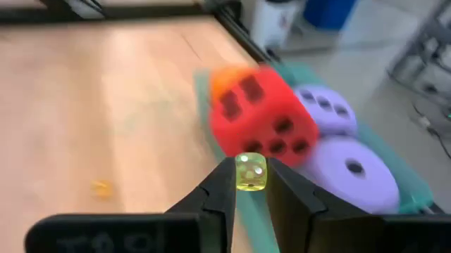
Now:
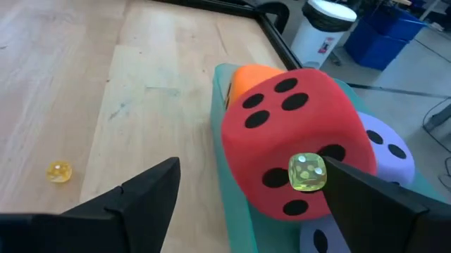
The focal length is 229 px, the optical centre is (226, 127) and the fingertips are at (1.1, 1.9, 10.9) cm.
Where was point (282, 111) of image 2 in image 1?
[248, 103]
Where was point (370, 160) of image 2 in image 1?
[311, 126]
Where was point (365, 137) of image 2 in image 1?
[305, 110]
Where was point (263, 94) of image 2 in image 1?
[235, 93]
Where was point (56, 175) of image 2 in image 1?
[100, 190]
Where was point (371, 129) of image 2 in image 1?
[321, 95]
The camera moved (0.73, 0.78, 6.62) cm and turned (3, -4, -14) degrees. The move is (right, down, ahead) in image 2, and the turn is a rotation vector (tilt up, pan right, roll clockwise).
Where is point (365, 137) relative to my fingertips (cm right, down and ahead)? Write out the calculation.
Match in image 1: (305, 110)
Lens distortion: small
With the camera's turn undone = (305, 110) rotated by (-3, 4, 14) degrees = (324, 144)
Disparity in x = 324 − 365 = -41 px
Pixels from centre = 324 − 226 = 98 px
Depth = (focal length × move right − pixels from centre × move ahead) / disparity = (229 × 0.73 − 98 × 6.62) / (-41) = (167.17 − 648.76) / (-41) = -481.59 / (-41) = 11.7 cm
Right of the camera = (x − centre x) × depth / focal length = (365 − 226) × 11.7 / 229 = 7.1 cm
Down from the camera = (y − centre y) × depth / focal length = (137 − 127) × 11.7 / 229 = 0.5 cm
From the fingertips = (right, down, depth) − fingertips = (7.1, 0.5, 11.7) − (1.1, 1.9, 10.9) = (6.0, -1.4, 0.8) cm
Is that point where the fingertips would close? no
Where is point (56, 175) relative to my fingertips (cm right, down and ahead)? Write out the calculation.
Match in image 1: (100, 190)
Lens distortion: small
With the camera's turn undone = (100, 190) rotated by (-3, 4, 14) degrees = (106, 171)
Disparity in x = 106 − 56 = 50 px
Pixels from centre = 106 − 226 = -120 px
Depth = (focal length × move right − pixels from centre × move ahead) / disparity = (229 × 0.73 − (-120) × 6.62) / 50 = (167.17 − (-794.4)) / 50 = 961.57 / 50 = 19.2 cm
Right of the camera ≈ -14.4 cm
Down from the camera ≈ 4.1 cm
From the fingertips = (right, down, depth) − fingertips = (-14.4, 4.1, 19.2) − (1.1, 1.9, 10.9) = (-15.5, 2.2, 8.3) cm
Is that point where the fingertips would close? no
